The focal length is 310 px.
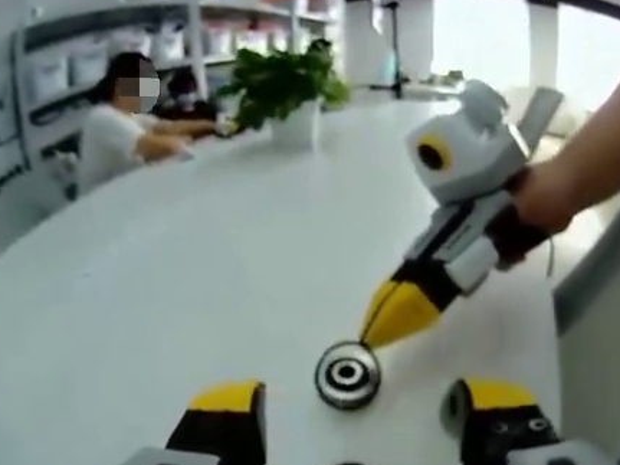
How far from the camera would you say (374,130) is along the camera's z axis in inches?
37.37

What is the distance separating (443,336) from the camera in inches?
9.01

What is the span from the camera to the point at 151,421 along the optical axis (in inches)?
7.41

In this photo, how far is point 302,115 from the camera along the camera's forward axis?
2.622 ft

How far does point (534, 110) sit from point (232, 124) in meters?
1.143

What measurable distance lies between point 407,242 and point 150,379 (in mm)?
321

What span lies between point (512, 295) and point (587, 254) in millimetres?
98

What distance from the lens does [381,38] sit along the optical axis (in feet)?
13.665

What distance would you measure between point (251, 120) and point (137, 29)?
7.635ft

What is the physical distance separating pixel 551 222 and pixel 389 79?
6.816ft

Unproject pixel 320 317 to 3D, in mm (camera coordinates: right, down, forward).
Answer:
(8, 78, 273)

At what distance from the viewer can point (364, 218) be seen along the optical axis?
0.429 m

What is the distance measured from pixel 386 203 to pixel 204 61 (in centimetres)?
242.1

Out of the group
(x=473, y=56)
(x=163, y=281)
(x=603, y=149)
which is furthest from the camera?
(x=473, y=56)

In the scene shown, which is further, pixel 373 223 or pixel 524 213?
pixel 373 223

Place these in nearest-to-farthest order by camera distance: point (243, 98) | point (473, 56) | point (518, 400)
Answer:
1. point (518, 400)
2. point (243, 98)
3. point (473, 56)

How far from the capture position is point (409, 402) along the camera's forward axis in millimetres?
183

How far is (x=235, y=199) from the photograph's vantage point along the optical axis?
0.556 meters

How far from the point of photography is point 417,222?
401 millimetres

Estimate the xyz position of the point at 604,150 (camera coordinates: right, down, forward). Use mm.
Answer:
(230, -70, 151)

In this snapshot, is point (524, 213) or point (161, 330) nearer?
point (524, 213)

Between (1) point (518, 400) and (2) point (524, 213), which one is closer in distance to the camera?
(1) point (518, 400)

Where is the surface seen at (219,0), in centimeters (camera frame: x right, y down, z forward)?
(-87.7, -199.7, 202.1)
